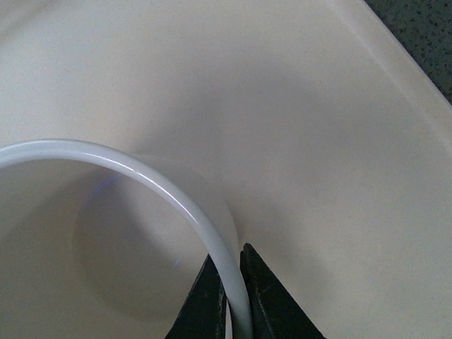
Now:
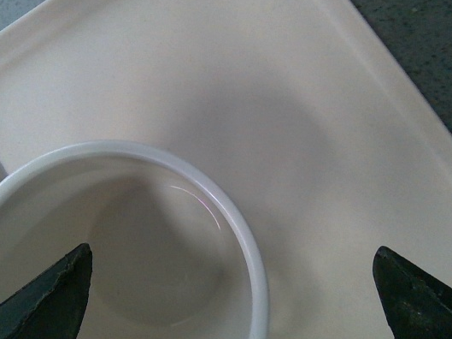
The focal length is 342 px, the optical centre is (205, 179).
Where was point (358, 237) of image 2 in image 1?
[349, 201]
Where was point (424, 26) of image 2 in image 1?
out of view
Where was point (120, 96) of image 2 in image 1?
[101, 71]
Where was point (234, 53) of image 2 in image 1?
[214, 21]
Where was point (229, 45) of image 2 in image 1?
[208, 14]
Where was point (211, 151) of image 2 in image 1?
[195, 121]
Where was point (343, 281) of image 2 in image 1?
[336, 246]
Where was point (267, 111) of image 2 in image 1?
[250, 78]
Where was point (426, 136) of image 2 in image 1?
[415, 94]
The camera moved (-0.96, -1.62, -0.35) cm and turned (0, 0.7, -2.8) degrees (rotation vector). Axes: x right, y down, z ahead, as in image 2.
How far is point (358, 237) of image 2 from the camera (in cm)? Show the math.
Same point in image 1: (349, 201)
Lens distortion: small
With the camera's turn undone = (349, 201) rotated by (0, -0.7, 2.8) degrees = (343, 208)
Shift in y = 208 - 237 = -29 px
Pixels from centre = 208 - 179 = 29 px
Depth = (focal length · move down - pixels from centre · move ahead) / shift = (342 · (-1.62) - 29 · (-0.35)) / (-29) = (-554.04 - (-10.15)) / (-29) = -543.89 / (-29) = 18.8 cm
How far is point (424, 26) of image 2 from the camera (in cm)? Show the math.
Same point in image 1: out of view, so can't triangulate
Depth by eye ≈ 19.3 cm
